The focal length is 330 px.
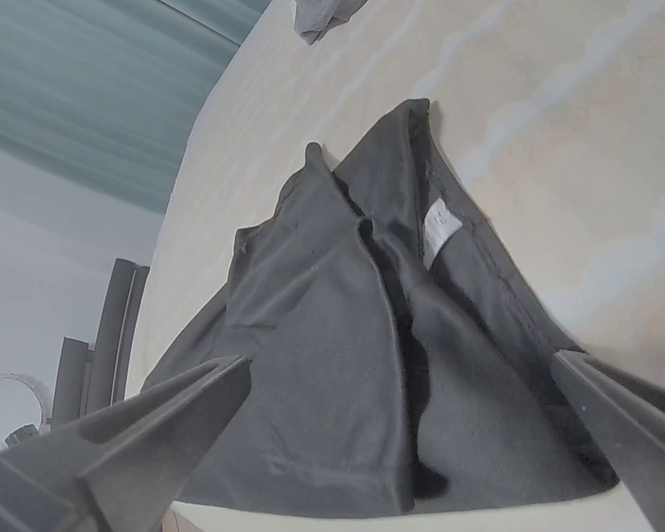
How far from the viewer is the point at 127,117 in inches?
68.89

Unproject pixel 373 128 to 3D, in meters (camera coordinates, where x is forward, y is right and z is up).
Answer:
(0.180, 0.022, 0.078)

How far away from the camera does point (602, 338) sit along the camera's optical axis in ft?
0.268

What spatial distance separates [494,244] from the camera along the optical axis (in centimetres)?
12.1

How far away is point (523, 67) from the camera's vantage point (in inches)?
4.70

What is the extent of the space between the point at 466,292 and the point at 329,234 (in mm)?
96

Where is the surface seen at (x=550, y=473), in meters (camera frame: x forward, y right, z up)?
(0.078, 0.058, -0.063)

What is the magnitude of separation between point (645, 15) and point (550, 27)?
0.152 feet

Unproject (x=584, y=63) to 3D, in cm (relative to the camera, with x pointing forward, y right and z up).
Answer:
(9.4, 10.1, 7.9)

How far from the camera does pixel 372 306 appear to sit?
0.147m

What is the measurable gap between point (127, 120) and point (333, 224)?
2.170 metres

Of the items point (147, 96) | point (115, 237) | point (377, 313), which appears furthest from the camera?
point (115, 237)

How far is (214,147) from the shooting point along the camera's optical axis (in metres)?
0.703

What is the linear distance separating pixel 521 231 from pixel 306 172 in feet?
0.580

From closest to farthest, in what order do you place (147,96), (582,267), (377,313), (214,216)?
(582,267) → (377,313) → (214,216) → (147,96)

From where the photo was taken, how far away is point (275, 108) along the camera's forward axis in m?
0.405

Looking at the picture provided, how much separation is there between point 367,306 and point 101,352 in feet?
8.222

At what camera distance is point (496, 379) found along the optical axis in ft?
0.328

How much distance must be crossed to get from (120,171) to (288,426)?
2541 millimetres

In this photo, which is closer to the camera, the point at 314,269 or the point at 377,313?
the point at 377,313

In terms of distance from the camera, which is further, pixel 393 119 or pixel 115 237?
pixel 115 237

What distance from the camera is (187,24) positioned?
1.304 m

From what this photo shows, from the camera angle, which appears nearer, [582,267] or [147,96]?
[582,267]
